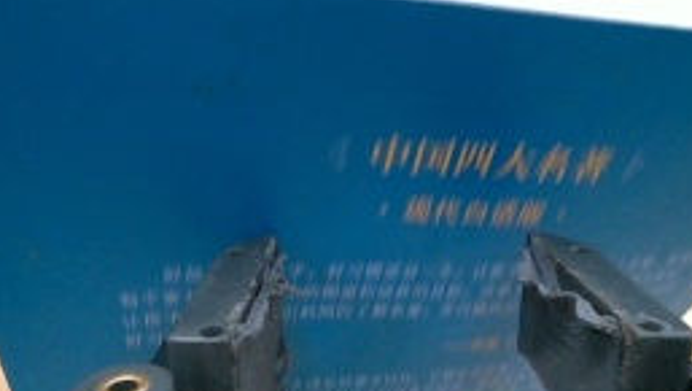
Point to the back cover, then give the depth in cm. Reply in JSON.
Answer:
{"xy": [187, 117], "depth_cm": 9.8}

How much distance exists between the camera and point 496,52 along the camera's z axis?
0.338 ft

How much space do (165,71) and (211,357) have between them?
0.05 meters

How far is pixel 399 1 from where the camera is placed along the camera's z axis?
94 millimetres

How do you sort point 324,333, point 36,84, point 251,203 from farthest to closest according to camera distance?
point 324,333, point 251,203, point 36,84

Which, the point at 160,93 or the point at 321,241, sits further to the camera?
the point at 321,241

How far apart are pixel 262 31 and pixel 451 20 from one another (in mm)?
31

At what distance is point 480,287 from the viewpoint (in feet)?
0.46

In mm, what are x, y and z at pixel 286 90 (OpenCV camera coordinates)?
(-10, -17, 99)

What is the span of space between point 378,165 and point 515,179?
0.03m

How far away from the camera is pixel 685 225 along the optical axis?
0.474ft

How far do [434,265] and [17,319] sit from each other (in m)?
0.09

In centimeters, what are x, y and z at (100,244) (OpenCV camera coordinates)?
(-4.6, 0.9, 10.9)

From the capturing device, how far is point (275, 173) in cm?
10.9

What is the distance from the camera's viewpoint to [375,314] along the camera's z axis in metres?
0.14

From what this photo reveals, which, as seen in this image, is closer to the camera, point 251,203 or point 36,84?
point 36,84

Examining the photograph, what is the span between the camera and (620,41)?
10.7 centimetres

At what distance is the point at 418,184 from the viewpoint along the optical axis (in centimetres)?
11.7
